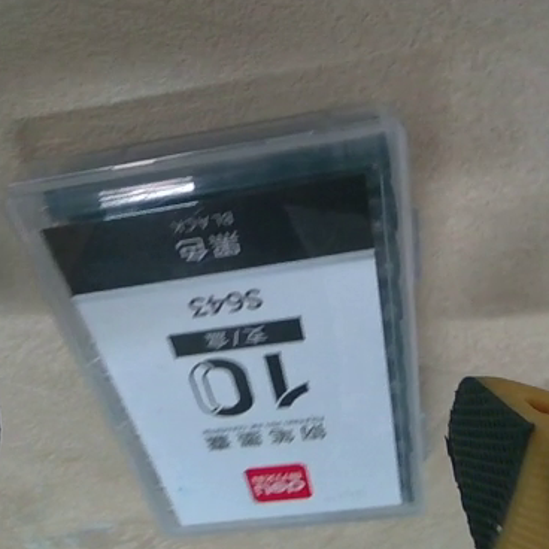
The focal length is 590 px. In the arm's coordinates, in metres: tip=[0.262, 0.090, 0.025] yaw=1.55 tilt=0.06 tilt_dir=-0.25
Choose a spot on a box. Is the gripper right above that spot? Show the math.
Box: pixel (237, 360)
Where the gripper would land: (223, 384)
Offset right in the image ≈ 0.003 m
Offset up in the image ≈ 0.005 m
Image right, in the arm's axes = (cos(yaw), sin(yaw)) = (cos(1.55), sin(1.55)) = (0.021, 1.000)
Image up, in the arm's axes = (-sin(yaw), cos(yaw)) = (-1.000, 0.021)
Move = offset right · image right + offset up · image up = 0.003 · (0.021, 1.000) + 0.005 · (-1.000, 0.021) = (-0.005, 0.003) m
Target = tip + move = (0.262, 0.090) + (-0.005, 0.003) = (0.257, 0.093) m
Distance to move = √((-0.005)² + 0.003²) = 0.006 m
Lined up (within 0.02 m)? 0.006 < 0.02, so yes
